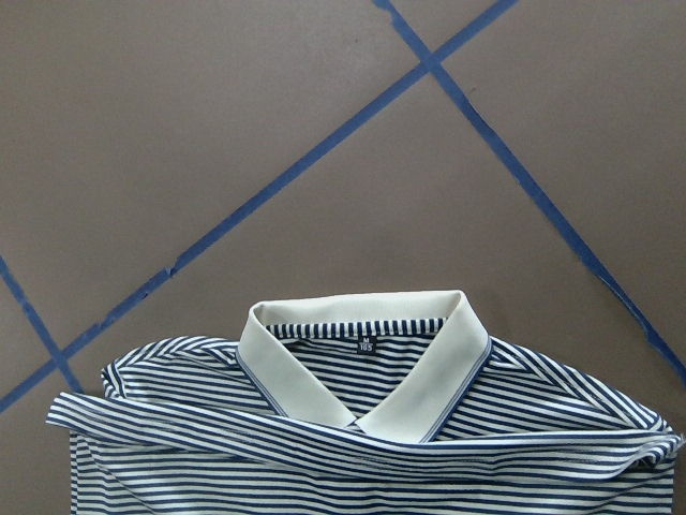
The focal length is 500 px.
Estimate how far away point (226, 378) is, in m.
0.382
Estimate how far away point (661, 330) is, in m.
0.347
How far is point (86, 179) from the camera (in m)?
0.428
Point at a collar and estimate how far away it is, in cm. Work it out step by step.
Position in the image: (411, 415)
Endpoints: (248, 373), (481, 364)
Span in the image = sqrt((481 - 248)^2 + (373 - 364)^2) = 233 px
True span ≈ 17.1 cm
Depth = focal length * true span / span in the image = 500 * 17.1 / 233 = 36.7 cm
